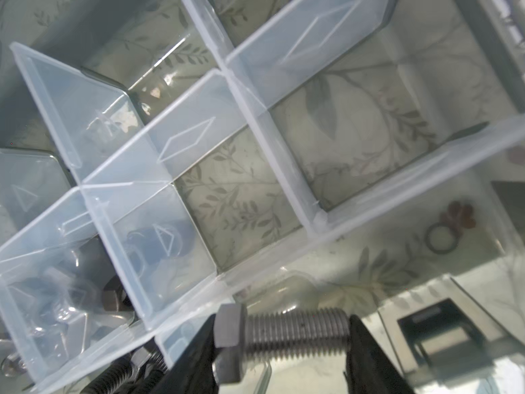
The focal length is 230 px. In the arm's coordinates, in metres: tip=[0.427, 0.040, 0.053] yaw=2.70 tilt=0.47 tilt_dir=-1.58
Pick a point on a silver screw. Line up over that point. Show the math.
Silver screw: pixel (281, 337)
Where the gripper would land: (282, 327)
Gap right in the picture: about 0.004 m
Gap up in the picture: about 0.006 m, ignoring height (the point only appears below the landing spot because of the viewpoint)
Picture right, in the arm's axes = (cos(yaw), sin(yaw)) = (cos(2.70), sin(2.70)) = (-0.904, 0.427)
Picture up, in the arm's axes = (-sin(yaw), cos(yaw)) = (-0.427, -0.904)
Move = gap right * picture right + gap up * picture up = 0.004 * (-0.904, 0.427) + 0.006 * (-0.427, -0.904) = (-0.006, -0.004) m
Goal = tip + move = (0.427, 0.040) + (-0.006, -0.004) = (0.421, 0.036) m
Distance to move = sqrt((-0.006)^2 + (-0.004)^2) = 0.007 m
Lined up before moving (within 0.02 m)? 0.007 < 0.02, so yes
